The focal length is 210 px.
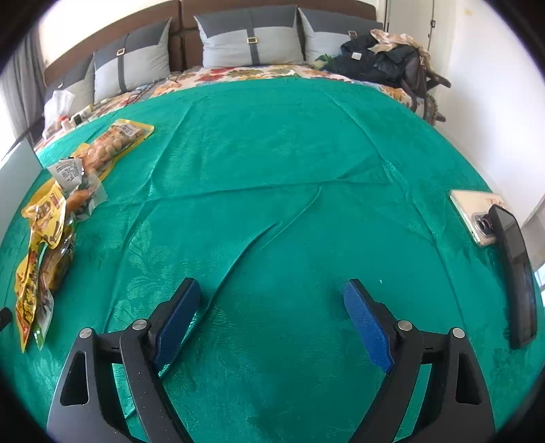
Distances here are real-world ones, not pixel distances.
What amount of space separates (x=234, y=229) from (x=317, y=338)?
0.291ft

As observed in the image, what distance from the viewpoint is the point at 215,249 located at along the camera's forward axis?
0.441ft

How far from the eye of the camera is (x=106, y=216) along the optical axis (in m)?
0.154

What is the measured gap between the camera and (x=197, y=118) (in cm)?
26.6

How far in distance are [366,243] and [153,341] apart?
0.452 feet

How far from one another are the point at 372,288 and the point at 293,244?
59 mm

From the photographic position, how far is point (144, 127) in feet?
0.792

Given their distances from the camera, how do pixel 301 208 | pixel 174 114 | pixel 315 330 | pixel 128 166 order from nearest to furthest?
pixel 315 330
pixel 301 208
pixel 128 166
pixel 174 114

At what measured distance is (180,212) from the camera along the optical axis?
15.4cm

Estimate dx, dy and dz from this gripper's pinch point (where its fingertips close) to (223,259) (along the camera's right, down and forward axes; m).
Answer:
(-0.030, -0.015, 0.001)

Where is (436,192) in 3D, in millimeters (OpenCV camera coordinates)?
(179, -36, 170)

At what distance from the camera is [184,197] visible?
0.539ft

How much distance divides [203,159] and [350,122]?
205mm

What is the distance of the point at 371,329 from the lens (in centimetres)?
7.3

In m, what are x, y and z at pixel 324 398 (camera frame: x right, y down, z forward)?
(0.029, 0.090, 0.078)

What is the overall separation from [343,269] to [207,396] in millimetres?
110

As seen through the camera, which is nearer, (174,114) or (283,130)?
(283,130)

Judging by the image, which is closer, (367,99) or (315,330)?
(315,330)

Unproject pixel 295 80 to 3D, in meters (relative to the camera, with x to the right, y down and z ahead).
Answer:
(0.060, -0.336, 0.396)

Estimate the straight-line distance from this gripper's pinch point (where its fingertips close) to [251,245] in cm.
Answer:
2.7

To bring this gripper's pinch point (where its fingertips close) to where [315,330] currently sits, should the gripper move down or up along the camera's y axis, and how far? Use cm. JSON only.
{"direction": "down", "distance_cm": 2.1}

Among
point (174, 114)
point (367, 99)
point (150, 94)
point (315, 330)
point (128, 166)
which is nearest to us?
point (315, 330)

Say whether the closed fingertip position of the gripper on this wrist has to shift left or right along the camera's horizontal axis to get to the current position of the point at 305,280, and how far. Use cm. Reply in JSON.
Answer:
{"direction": "right", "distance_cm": 2.1}

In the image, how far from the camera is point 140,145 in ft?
0.752

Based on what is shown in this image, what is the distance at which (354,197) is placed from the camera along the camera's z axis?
0.162 metres

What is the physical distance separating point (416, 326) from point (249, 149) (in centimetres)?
21.1

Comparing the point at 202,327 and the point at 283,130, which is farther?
the point at 283,130
